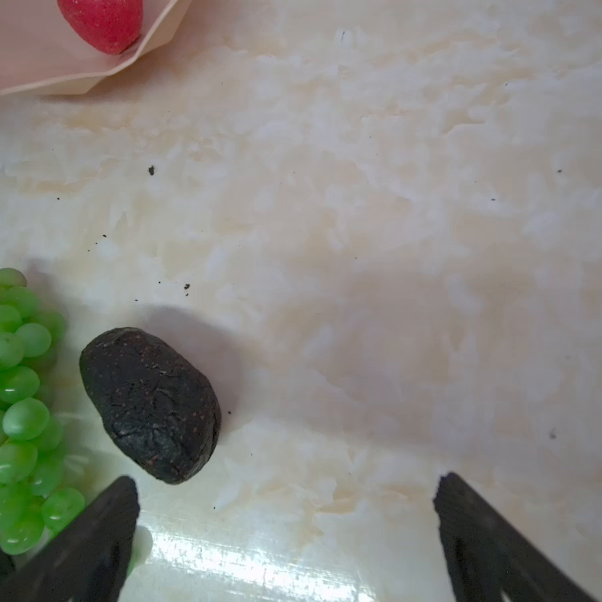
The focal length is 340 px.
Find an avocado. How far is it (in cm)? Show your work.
Location: (151, 396)
Endpoints: (86, 346), (211, 454)
Span in pixels = sqrt((211 - 86)^2 + (454 - 346)^2) = 165 px
Actual span ≈ 8.2 cm
Distance = focal length * actual span / span in pixels = 340 * 8.2 / 165 = 16.9 cm
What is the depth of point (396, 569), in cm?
17.4
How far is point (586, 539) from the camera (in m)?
0.167
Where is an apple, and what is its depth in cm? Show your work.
Location: (108, 21)
Endpoints: (72, 27), (141, 27)
Span in pixels = 141 - 72 = 69 px
Actual span ≈ 4.4 cm
Distance = focal length * actual span / span in pixels = 340 * 4.4 / 69 = 21.7 cm
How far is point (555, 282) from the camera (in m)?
0.192
